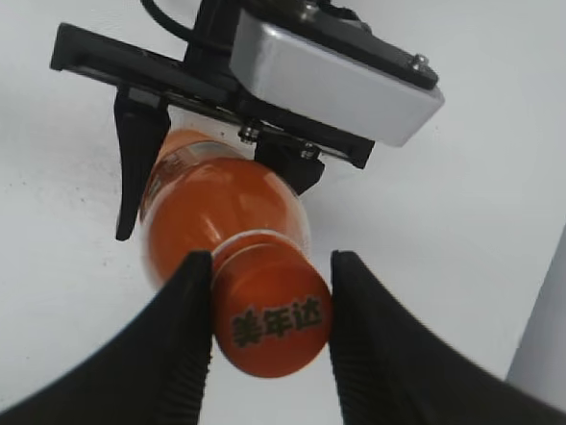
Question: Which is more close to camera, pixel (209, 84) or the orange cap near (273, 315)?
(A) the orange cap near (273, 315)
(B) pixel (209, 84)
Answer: (A) the orange cap near (273, 315)

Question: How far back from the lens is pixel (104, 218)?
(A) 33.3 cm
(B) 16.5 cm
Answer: (A) 33.3 cm

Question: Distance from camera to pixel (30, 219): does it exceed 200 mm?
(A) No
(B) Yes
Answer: (B) Yes

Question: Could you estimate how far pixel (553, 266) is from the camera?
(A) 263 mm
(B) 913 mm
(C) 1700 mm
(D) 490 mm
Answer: (D) 490 mm

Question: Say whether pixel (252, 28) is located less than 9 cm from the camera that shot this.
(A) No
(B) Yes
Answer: (A) No

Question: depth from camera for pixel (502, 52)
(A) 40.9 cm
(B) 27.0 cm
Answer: (A) 40.9 cm

